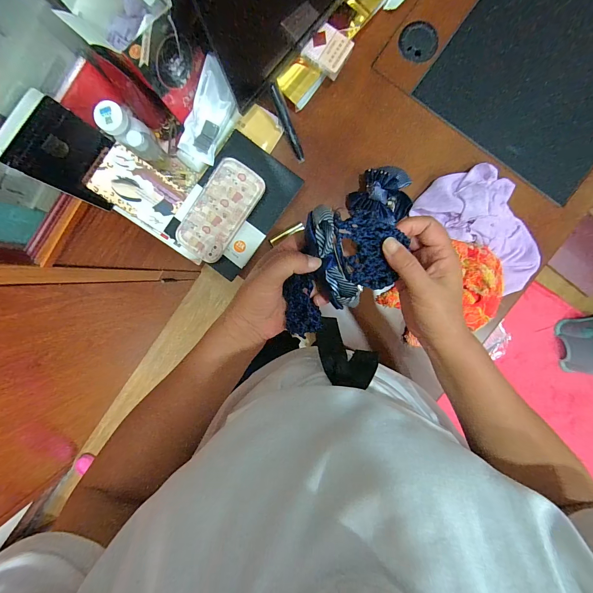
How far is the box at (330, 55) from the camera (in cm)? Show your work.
Opposite edges: (310, 38), (344, 63)
Real span across the view ≈ 6.4 cm
Span in pixels = √((344 - 310)² + (63 - 38)²) = 42 px
Focal length ≈ 310 px
Depth = focal length · real span / span in pixels = 310 · 6.4 / 42 = 47.2 cm
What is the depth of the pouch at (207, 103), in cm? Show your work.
Opposite edges: (217, 59), (186, 153)
Real span across the view ≈ 15.7 cm
Span in pixels = √((217 - 186)² + (153 - 59)²) = 99 px
Depth = focal length · real span / span in pixels = 310 · 15.7 / 99 = 49.2 cm
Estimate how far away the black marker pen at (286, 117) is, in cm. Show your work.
Opposite edges: (271, 82), (300, 162)
Real span across the view ≈ 13.8 cm
Span in pixels = √((300 - 271)² + (162 - 82)²) = 85 px
Depth = focal length · real span / span in pixels = 310 · 13.8 / 85 = 50.3 cm
